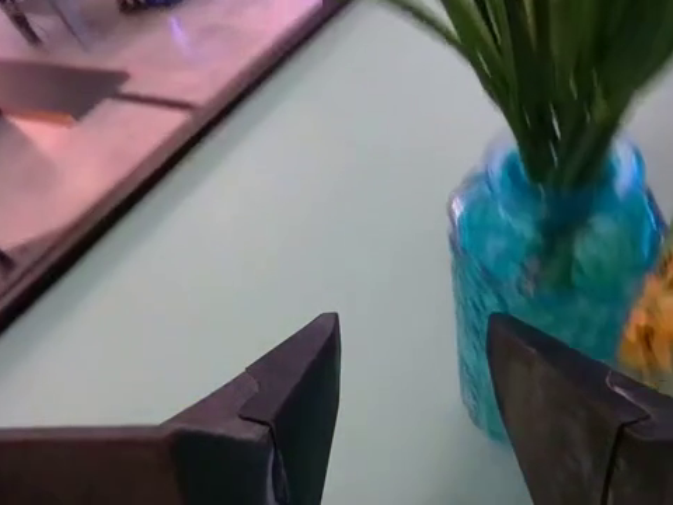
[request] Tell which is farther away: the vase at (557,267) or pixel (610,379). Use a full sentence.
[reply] Of the vase at (557,267) and pixel (610,379), the more distant from the viewpoint is the vase at (557,267).
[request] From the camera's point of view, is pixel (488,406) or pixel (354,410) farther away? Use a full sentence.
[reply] Between pixel (488,406) and pixel (354,410), the one that lies farther from the camera is pixel (354,410).
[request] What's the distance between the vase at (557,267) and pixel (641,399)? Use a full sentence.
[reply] The estimated distance from pixel (641,399) to the vase at (557,267) is 49 millimeters.
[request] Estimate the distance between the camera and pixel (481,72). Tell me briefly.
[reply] Pixel (481,72) lies at roughly 88 millimeters from the camera.
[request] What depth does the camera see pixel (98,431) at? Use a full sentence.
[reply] Relative to the camera, pixel (98,431) sits at a depth of 37 millimeters.
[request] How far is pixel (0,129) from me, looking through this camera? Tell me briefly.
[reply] From the lens, pixel (0,129) is about 2220 millimeters away.
